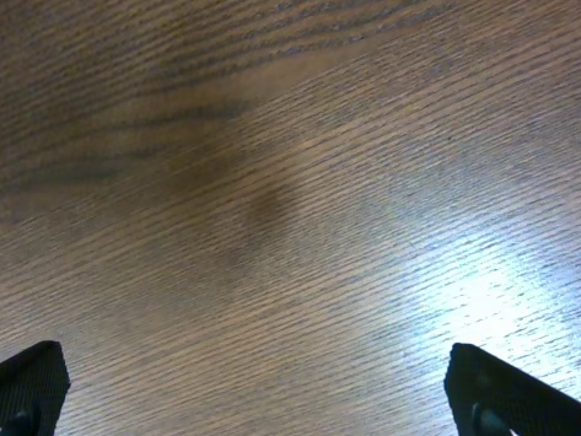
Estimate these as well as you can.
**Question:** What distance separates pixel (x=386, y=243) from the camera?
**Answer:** 0.155 meters

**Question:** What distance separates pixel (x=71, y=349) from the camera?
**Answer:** 0.156 meters

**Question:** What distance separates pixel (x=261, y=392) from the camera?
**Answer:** 0.164 meters

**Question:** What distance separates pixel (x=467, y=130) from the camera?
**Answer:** 0.148 meters

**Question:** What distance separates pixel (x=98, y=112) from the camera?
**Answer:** 0.139 meters

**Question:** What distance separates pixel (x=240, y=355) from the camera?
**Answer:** 0.160 meters

